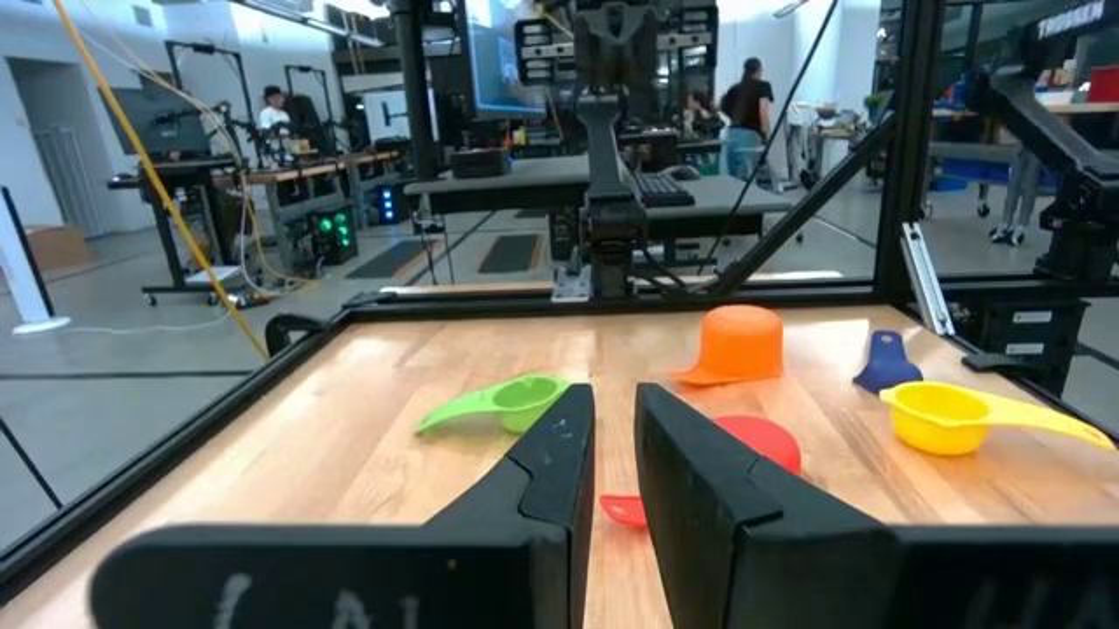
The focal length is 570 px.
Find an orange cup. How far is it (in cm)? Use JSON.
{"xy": [743, 331], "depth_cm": 54.9}
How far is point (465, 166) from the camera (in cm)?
120.7
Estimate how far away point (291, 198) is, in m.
5.209
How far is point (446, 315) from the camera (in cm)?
78.9
